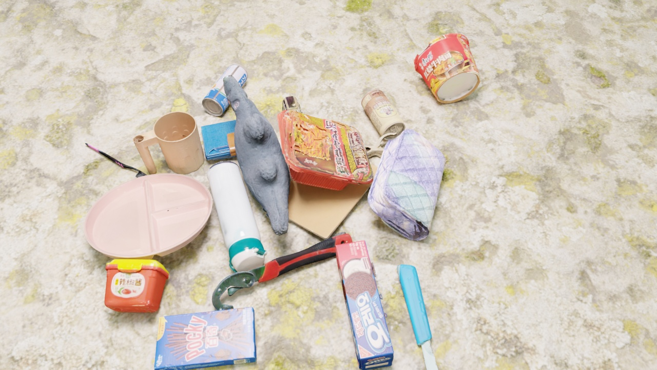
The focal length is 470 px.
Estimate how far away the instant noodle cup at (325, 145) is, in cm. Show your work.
Edge pixels: (280, 144), (371, 166)
Physical size across the view ≈ 18.3 cm
Apparent size = √((371 - 280)² + (166 - 144)²) = 94 px
Depth = focal length · physical size / apparent size = 470 · 18.3 / 94 = 91.5 cm
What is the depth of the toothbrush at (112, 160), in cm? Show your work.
Edge pixels: (85, 143), (142, 176)
Physical size across the view ≈ 13.9 cm
Apparent size = √((142 - 85)² + (176 - 143)²) = 66 px
Depth = focal length · physical size / apparent size = 470 · 13.9 / 66 = 99.0 cm
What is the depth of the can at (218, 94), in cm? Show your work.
Edge pixels: (241, 66), (208, 113)
Physical size across the view ≈ 13.5 cm
Apparent size = √((241 - 208)² + (113 - 66)²) = 57 px
Depth = focal length · physical size / apparent size = 470 · 13.5 / 57 = 111.3 cm
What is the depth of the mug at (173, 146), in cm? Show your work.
Edge pixels: (133, 142), (201, 142)
Physical size across the view ≈ 13.7 cm
Apparent size = 201 - 133 = 68 px
Depth = focal length · physical size / apparent size = 470 · 13.7 / 68 = 94.7 cm
